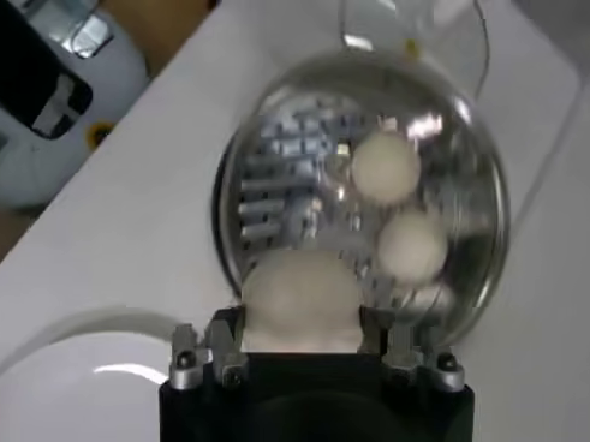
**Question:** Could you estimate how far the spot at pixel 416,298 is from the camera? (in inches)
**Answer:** 17.1 in

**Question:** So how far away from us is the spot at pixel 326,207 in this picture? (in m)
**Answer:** 0.425 m

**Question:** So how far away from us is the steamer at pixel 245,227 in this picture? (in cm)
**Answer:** 39.0 cm

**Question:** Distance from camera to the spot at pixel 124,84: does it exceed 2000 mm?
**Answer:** no

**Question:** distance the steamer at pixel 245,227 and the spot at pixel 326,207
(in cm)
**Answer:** 9.1 cm

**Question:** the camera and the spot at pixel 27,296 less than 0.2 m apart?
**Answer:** no

